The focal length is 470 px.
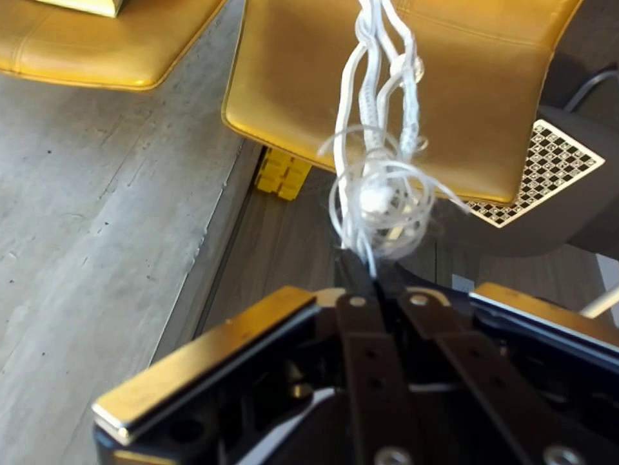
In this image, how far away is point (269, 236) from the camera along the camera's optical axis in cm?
150.6

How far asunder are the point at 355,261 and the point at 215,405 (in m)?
0.073

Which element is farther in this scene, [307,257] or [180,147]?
[307,257]

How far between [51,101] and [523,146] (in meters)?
0.681

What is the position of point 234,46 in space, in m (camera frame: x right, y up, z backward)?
(-0.149, 0.368, -0.928)

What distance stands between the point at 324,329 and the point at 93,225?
1.894 ft

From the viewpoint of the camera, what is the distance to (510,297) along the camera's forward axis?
131 mm

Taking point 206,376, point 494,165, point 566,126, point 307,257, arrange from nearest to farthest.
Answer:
1. point 206,376
2. point 494,165
3. point 566,126
4. point 307,257

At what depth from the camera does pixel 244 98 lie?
535 millimetres

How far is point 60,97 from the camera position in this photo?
2.405 feet

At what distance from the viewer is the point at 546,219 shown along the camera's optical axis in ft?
4.018

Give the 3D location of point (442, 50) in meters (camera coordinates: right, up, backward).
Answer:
(0.173, 0.237, -0.627)

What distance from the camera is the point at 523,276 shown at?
167.7 centimetres

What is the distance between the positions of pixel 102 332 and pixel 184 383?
506mm

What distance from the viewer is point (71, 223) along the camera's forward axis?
60.9 centimetres

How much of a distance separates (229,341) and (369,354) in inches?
1.24

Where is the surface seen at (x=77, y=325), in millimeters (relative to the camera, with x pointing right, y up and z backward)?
(-269, -108, -535)

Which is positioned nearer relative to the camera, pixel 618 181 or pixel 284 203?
pixel 618 181

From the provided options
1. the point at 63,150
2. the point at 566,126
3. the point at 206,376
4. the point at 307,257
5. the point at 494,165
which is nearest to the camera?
the point at 206,376

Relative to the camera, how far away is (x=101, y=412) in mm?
84

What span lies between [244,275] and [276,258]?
4.77 inches

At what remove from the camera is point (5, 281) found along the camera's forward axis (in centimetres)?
53.7
